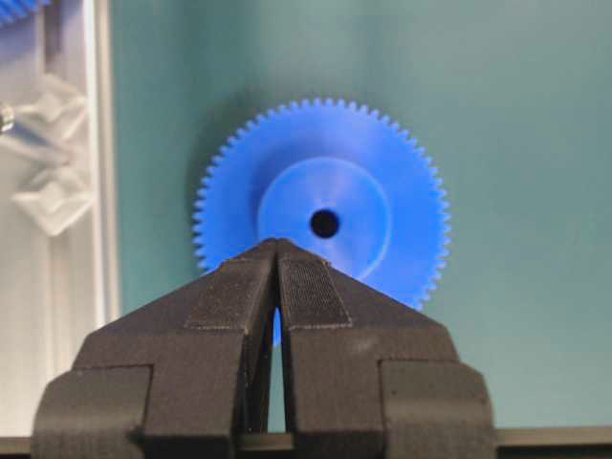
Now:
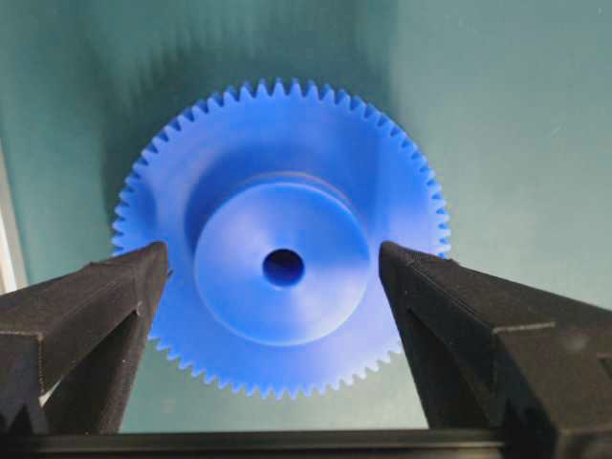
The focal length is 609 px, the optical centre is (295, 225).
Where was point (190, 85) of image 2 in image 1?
[258, 111]
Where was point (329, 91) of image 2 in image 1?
[358, 104]
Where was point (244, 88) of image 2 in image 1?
[299, 102]
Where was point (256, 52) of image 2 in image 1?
[305, 89]
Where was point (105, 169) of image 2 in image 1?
[191, 170]
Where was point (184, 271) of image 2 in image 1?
[248, 235]
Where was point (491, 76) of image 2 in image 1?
[470, 108]
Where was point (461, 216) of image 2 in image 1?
[459, 212]
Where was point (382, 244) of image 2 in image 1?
moved
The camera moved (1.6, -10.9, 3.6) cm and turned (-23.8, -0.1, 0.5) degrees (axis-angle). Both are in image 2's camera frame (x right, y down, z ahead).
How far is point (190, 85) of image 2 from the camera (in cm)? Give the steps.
Match in image 1: (258, 111)
Lens distortion: small
Without the rotation = (258, 111) rotated by (23.8, 0.1, -0.5) degrees = (250, -192)
Shift in y = -192 - 85 = -277 px
Pixels from centre = -192 - 225 = -417 px
Depth = (focal length * move down - pixels from centre * move ahead) / shift = (609 * (-10.9) - (-417) * 3.6) / (-277) = (-6638.1 - (-1501.2)) / (-277) = -5136.9 / (-277) = 18.5 cm
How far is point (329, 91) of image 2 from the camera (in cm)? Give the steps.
Match in image 1: (358, 104)
Lens distortion: small
Without the rotation = (358, 104) rotated by (23.8, 0.1, -0.5) degrees = (369, -203)
Shift in y = -203 - 91 = -294 px
Pixels from centre = -203 - 225 = -428 px
Depth = (focal length * move down - pixels from centre * move ahead) / shift = (609 * (-10.9) - (-428) * 3.6) / (-294) = (-6638.1 - (-1540.8)) / (-294) = -5097.3 / (-294) = 17.3 cm
